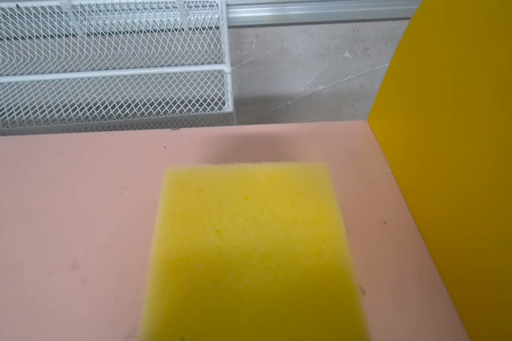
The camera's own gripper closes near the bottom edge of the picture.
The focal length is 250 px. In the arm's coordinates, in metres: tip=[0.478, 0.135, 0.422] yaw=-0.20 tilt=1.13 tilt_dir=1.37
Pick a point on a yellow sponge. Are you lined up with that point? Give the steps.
Yellow sponge: at (240, 286)
Spot straight below the gripper: (253, 336)
Gap right in the picture ≈ -0.004 m
Gap up in the picture ≈ 0.009 m
Picture right, in the arm's axes = (cos(yaw), sin(yaw)) = (cos(-0.20), sin(-0.20)) = (0.980, -0.199)
Picture up, in the arm's axes = (-sin(yaw), cos(yaw)) = (0.199, 0.980)
Move = gap right × picture right + gap up × picture up = -0.004 × (0.980, -0.199) + 0.009 × (0.199, 0.980) = (-0.002, 0.010) m
Goal = tip + move = (0.478, 0.135) + (-0.002, 0.010) = (0.476, 0.145) m
Length of the move = √((-0.002)² + 0.010²) = 0.010 m
Lined up (within 0.02 m)? 0.010 < 0.02, so yes
